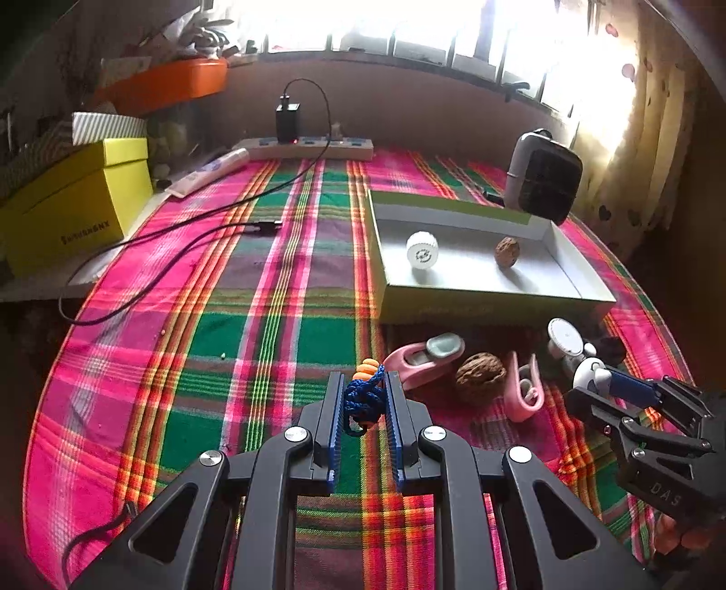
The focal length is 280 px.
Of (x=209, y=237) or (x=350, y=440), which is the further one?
(x=209, y=237)

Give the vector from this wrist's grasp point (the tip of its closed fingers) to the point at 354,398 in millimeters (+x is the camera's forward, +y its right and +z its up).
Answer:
(-22, -3, -1)

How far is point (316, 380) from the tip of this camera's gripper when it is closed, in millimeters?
39

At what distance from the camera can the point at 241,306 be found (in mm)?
190

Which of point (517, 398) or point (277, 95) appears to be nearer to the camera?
point (517, 398)

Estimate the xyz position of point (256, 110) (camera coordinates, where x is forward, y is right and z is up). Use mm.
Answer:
(469, -233, 432)

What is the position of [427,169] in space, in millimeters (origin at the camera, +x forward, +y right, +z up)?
(453, 116, 251)

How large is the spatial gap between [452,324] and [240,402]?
0.147 metres

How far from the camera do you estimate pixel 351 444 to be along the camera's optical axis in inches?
5.27

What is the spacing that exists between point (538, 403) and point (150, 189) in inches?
20.72

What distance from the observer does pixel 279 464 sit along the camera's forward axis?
0.210 ft

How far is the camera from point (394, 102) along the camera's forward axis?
1.624ft

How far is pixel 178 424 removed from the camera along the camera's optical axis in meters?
0.125

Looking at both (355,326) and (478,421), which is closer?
(478,421)

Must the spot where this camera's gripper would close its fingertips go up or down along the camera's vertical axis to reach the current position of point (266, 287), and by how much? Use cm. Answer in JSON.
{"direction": "up", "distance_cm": 5.1}

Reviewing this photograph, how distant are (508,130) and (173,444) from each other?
2.723 ft

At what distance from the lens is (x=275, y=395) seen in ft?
0.488

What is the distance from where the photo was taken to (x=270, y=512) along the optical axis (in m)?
0.048

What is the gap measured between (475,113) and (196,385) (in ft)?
2.407

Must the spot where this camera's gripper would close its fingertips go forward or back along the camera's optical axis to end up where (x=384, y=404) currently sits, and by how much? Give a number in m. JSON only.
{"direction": "back", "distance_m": 0.023}

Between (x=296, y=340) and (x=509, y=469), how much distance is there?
0.144 meters

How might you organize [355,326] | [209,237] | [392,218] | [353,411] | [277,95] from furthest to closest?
[277,95]
[392,218]
[209,237]
[355,326]
[353,411]

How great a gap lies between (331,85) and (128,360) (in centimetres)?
61.3

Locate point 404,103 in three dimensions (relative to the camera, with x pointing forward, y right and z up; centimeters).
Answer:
(49.8, 9.2, 45.5)

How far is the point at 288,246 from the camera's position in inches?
9.55

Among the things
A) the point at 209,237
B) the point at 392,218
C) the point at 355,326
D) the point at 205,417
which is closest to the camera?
the point at 205,417

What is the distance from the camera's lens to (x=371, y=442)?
135 mm
